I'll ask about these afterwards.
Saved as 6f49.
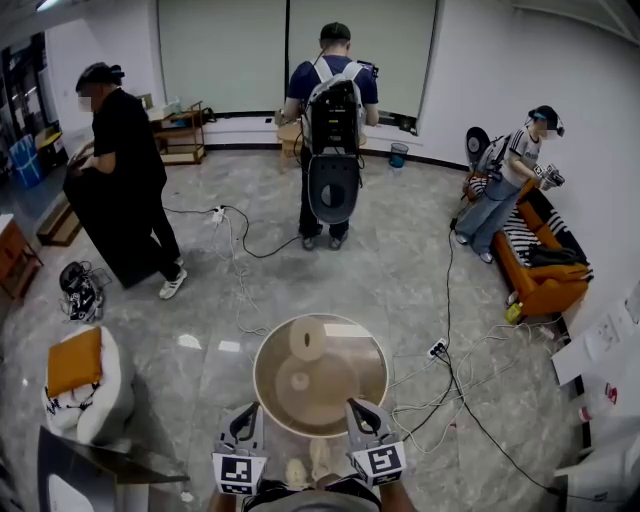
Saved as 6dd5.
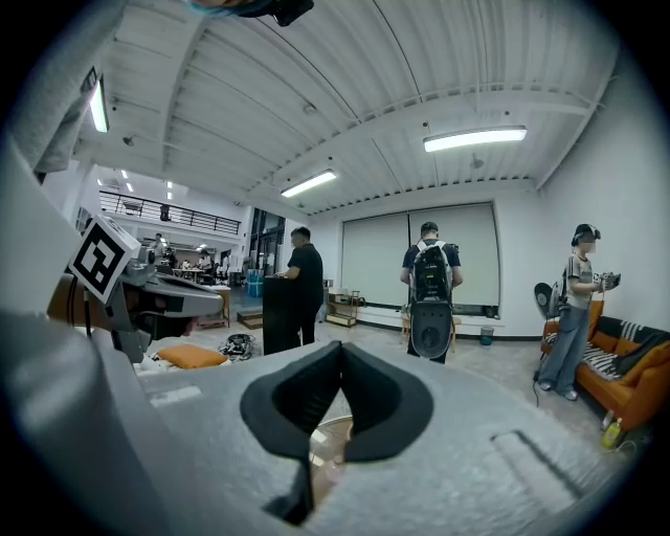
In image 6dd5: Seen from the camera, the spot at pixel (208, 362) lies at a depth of 1.01m.
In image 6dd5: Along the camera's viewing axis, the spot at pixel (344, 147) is 1.92m out.
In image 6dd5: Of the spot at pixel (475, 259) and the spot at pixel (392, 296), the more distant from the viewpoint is the spot at pixel (392, 296).
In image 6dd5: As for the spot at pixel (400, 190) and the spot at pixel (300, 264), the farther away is the spot at pixel (400, 190).
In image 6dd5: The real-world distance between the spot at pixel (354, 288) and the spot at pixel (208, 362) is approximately 3.53m.
